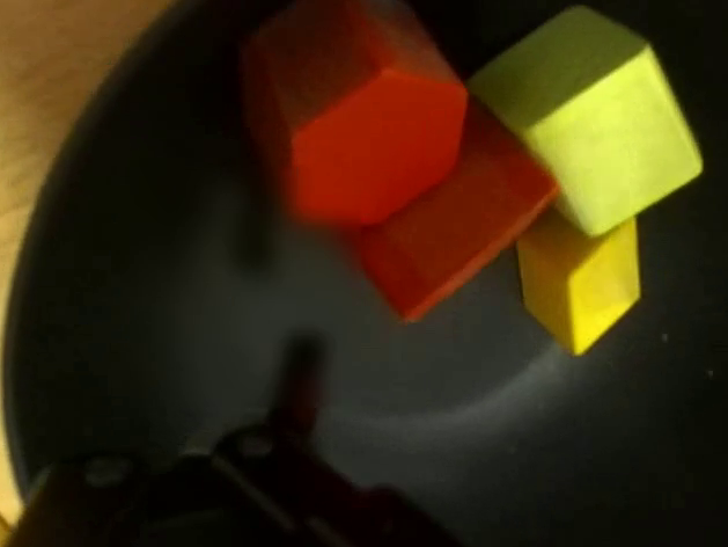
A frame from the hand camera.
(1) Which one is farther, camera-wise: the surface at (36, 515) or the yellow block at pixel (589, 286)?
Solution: the yellow block at pixel (589, 286)
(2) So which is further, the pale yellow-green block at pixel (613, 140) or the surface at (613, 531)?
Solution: the surface at (613, 531)
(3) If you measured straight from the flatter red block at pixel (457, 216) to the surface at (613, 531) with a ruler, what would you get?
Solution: 0.089 m
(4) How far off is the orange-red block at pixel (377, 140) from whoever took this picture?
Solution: 0.149 m
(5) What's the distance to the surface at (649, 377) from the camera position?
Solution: 0.209 m
